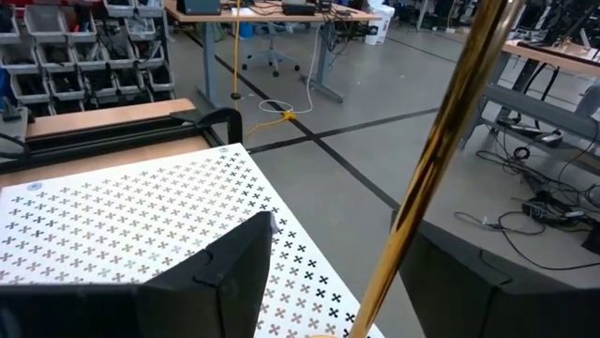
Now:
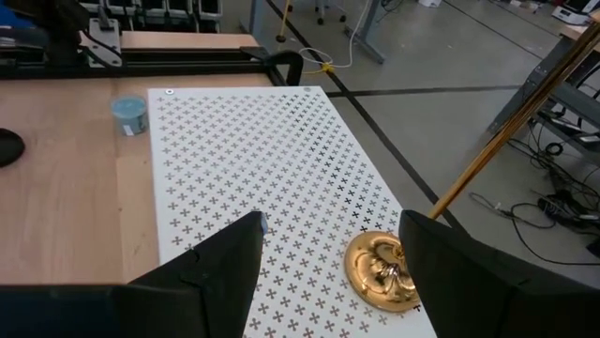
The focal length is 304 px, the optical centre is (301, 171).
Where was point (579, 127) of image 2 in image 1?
[538, 128]
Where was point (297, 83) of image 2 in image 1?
[240, 139]
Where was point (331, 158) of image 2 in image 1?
hidden
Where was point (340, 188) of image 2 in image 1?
hidden
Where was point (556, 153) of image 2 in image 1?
[525, 157]
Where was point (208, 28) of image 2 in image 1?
[163, 98]
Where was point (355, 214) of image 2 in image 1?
[280, 313]
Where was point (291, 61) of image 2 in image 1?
[228, 118]
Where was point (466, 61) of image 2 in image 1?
[420, 87]
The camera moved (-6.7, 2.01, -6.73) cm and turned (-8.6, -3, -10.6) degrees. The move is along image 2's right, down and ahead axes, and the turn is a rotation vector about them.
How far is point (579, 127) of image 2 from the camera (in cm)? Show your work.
In image 1: (538, 128)
Lens distortion: small
Without the rotation = (538, 128) rotated by (8.6, 3, 10.6) degrees = (579, 127)
Parallax in x = 579 - 579 = 0 px, too small to triangulate
Depth by eye: about 225.5 cm
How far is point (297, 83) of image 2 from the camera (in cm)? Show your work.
In image 1: (240, 139)
Lens distortion: small
Without the rotation = (240, 139) rotated by (8.6, 3, 10.6) degrees = (266, 83)
Parallax in x = 266 - 297 = -31 px
Pixels from centre = 266 - 301 = -35 px
Depth = (focal length * move right - pixels from centre * move ahead) / parallax = (304 * (-6.7) - (-35) * (-6.73)) / (-31) = (-2036.8 - 235.55) / (-31) = -2272.35 / (-31) = 73.3 cm
